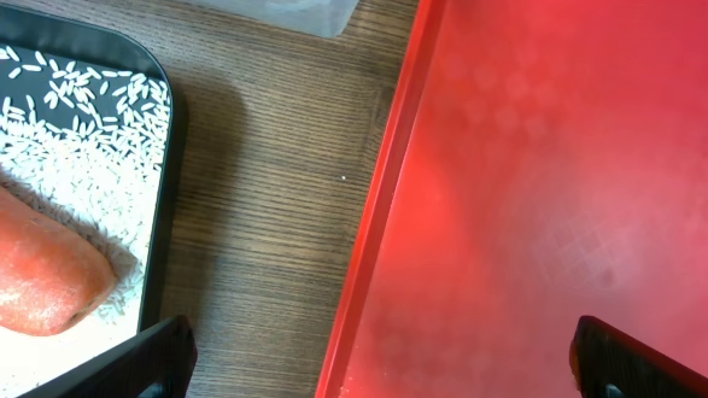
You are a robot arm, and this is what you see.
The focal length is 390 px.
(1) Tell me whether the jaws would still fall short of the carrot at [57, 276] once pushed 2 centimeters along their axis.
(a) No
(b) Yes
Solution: b
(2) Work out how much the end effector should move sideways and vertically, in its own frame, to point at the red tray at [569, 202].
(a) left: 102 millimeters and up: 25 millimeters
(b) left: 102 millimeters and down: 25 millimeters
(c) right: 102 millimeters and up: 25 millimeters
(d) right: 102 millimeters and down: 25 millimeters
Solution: d
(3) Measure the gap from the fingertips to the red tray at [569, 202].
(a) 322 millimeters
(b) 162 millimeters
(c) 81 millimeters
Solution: b
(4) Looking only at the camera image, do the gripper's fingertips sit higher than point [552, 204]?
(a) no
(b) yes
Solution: a
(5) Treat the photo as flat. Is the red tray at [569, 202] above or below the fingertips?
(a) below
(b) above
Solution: b
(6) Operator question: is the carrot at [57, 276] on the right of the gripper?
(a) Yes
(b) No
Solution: b
